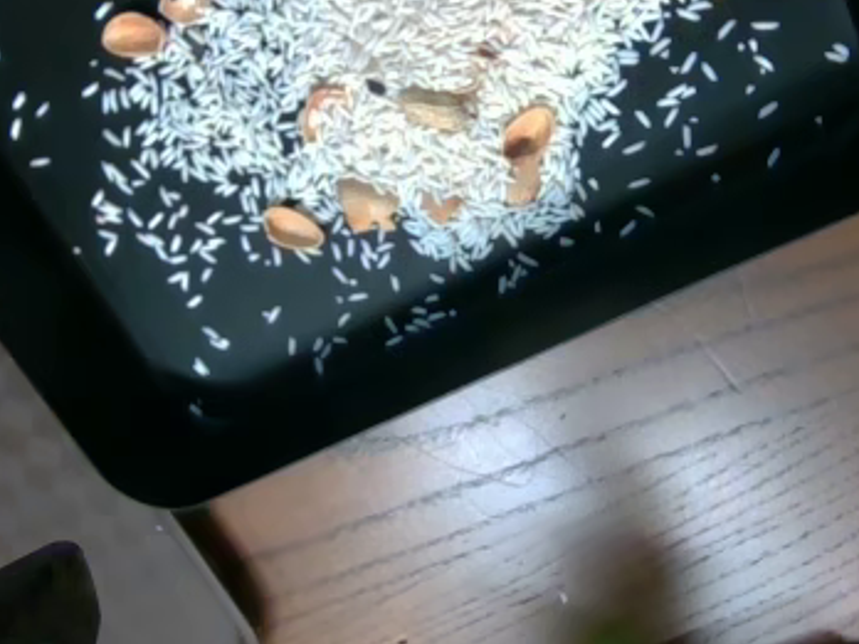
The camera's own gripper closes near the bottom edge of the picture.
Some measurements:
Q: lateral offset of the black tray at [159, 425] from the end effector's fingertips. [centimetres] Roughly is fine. About 11 centimetres left, I think.
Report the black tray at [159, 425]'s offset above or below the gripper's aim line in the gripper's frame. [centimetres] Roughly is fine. You'd move 8 centimetres down.
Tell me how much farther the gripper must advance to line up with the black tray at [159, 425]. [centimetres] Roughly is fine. Estimated 17 centimetres.
